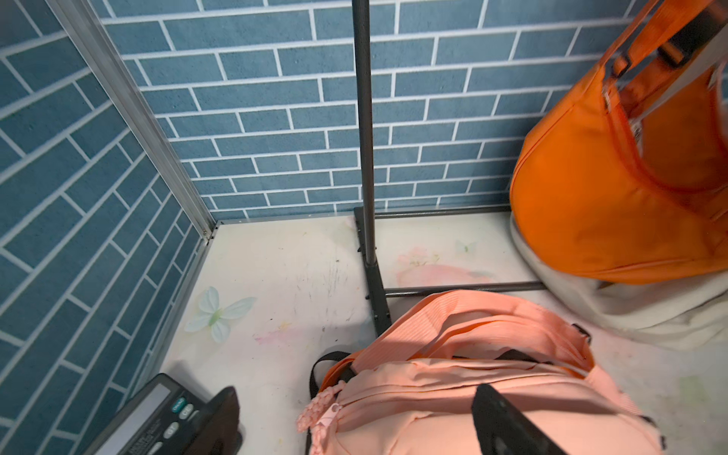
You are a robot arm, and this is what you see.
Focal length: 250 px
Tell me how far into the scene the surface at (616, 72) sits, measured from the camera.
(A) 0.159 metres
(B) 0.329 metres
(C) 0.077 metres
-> (B)
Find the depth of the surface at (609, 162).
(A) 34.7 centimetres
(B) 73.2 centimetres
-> (A)
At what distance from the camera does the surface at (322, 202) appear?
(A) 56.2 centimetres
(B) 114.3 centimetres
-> (A)
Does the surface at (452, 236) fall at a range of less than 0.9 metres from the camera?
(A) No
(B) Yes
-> (B)
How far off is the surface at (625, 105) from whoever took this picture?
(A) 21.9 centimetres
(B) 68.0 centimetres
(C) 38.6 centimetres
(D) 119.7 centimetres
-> (C)
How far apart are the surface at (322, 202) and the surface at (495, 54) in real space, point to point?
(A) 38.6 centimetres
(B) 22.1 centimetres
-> (A)
